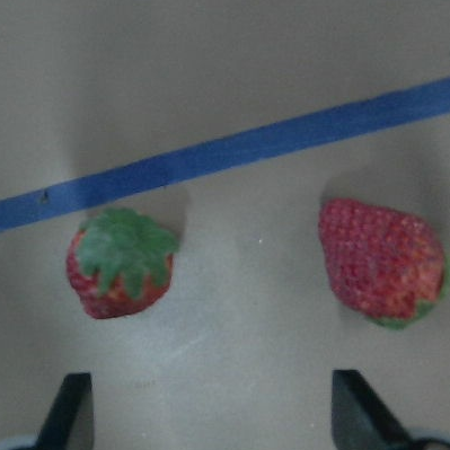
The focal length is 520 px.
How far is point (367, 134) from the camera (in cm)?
15.1
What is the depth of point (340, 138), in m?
0.15
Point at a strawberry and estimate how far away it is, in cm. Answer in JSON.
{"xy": [120, 255], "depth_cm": 14.2}
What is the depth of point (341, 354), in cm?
17.3
